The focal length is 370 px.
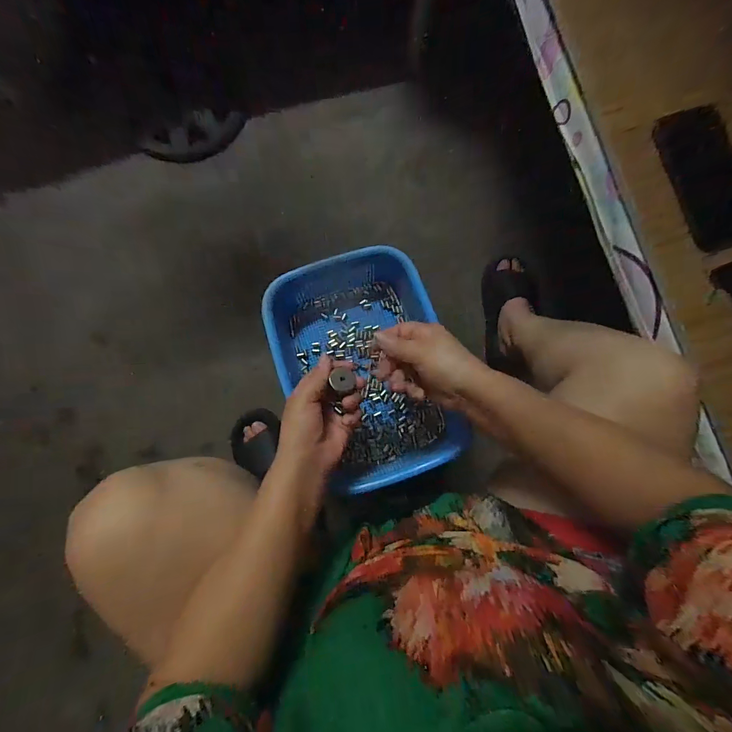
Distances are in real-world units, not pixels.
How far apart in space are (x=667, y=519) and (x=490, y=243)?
2.128ft

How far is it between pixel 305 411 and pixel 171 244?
68.4cm

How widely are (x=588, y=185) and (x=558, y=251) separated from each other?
0.261 meters

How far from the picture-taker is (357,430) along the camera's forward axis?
0.504 meters

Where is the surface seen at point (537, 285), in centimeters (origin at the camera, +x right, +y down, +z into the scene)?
(35.6, -16.7, 76.2)

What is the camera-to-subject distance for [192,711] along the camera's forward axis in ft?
0.840

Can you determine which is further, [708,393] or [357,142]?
[357,142]

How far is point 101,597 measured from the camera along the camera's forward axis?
1.087 ft

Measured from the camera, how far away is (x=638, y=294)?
0.445 m

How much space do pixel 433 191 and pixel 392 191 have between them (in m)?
0.118

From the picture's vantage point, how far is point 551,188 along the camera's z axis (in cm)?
69.9

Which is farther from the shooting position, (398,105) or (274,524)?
(398,105)

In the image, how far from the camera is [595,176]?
46.1cm

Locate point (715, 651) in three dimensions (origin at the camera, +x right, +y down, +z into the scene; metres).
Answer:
(0.196, 0.160, 0.205)

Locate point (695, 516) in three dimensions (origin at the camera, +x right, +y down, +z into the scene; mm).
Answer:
(253, 116, 283)

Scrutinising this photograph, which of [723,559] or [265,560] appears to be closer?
[723,559]

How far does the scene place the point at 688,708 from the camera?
0.186 metres

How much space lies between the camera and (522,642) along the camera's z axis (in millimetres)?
238

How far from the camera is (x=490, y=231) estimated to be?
0.806 meters

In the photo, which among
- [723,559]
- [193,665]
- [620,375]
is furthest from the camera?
[620,375]

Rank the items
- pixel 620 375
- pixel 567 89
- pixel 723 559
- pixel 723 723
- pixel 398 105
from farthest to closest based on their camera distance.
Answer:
1. pixel 398 105
2. pixel 567 89
3. pixel 620 375
4. pixel 723 559
5. pixel 723 723

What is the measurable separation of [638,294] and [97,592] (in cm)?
65.1

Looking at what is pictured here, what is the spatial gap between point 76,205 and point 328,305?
0.640 meters
